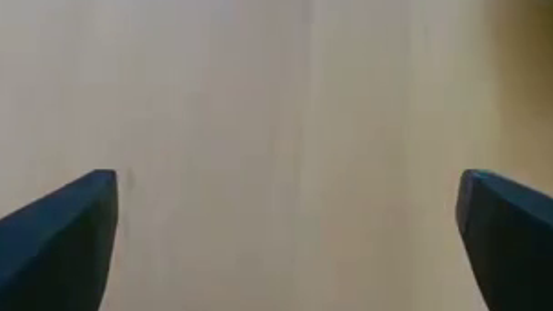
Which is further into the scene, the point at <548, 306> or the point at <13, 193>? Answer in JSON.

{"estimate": "point at <13, 193>"}

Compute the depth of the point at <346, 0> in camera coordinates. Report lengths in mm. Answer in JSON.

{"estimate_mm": 264}

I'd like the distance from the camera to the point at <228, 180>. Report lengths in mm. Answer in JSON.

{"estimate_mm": 223}

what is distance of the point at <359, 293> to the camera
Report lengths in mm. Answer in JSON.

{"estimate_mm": 232}

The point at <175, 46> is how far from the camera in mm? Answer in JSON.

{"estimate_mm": 228}

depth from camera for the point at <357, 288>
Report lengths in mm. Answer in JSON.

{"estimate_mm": 232}

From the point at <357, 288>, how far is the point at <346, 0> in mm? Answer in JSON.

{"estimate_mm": 123}

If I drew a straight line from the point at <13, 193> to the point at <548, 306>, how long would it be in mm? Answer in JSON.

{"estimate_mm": 165}

